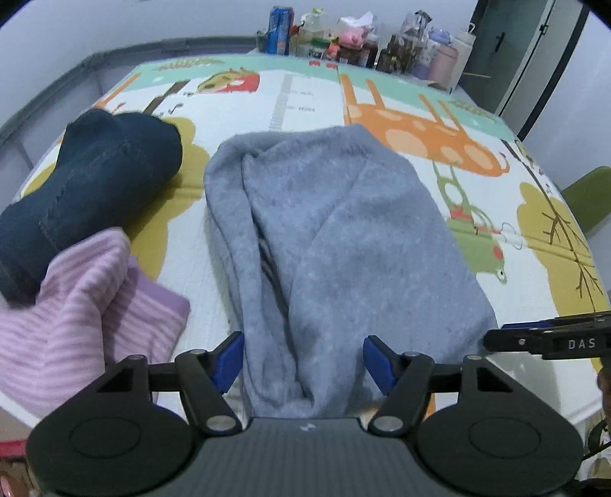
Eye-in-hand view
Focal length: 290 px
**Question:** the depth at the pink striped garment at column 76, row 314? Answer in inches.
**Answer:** 5.4

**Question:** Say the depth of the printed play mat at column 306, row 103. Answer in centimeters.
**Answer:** 45.1

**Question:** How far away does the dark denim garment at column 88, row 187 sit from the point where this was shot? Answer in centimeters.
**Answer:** 19.3

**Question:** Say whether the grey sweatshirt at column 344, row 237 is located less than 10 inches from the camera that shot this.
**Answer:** Yep

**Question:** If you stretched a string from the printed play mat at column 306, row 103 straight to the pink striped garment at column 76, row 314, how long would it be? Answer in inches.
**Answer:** 18.7

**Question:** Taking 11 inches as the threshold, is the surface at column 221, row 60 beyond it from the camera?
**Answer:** Yep

